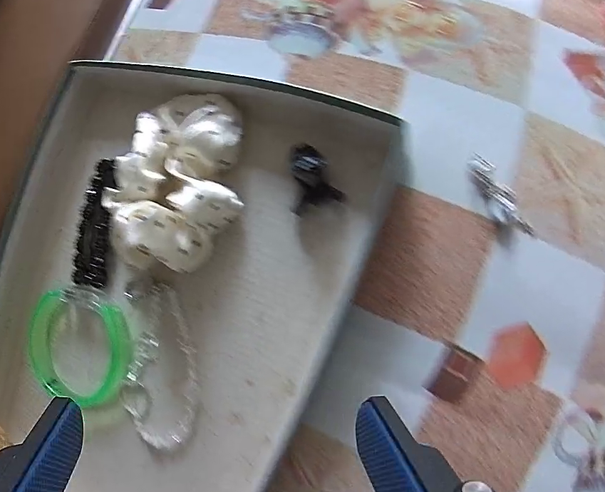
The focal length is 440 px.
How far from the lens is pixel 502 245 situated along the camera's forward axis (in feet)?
0.65

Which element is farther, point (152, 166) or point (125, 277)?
point (125, 277)

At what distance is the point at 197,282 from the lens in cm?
22.6

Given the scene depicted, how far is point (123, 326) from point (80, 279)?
0.04m

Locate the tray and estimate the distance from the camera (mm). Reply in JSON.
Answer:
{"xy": [301, 304], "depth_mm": 213}

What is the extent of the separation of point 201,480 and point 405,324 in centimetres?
13.7

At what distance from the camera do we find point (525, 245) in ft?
0.64

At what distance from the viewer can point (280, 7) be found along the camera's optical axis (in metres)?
0.24

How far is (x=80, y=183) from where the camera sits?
0.26 metres

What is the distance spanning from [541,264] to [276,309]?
135 mm

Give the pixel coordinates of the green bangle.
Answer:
[80, 339]

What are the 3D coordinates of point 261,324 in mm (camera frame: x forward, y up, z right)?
(216, -39, -20)

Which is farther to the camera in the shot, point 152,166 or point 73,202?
point 73,202

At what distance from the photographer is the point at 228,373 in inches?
8.51

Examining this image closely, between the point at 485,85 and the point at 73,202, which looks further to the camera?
the point at 73,202

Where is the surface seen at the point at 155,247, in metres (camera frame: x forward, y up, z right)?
(0.187, 0.000, -0.065)

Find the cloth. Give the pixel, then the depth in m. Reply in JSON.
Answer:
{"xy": [479, 232], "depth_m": 0.201}

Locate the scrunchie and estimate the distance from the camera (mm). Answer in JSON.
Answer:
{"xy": [184, 182], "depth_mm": 207}

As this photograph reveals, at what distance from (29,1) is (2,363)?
560 millimetres

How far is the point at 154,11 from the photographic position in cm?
26.9

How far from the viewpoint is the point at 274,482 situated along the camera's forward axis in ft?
0.68
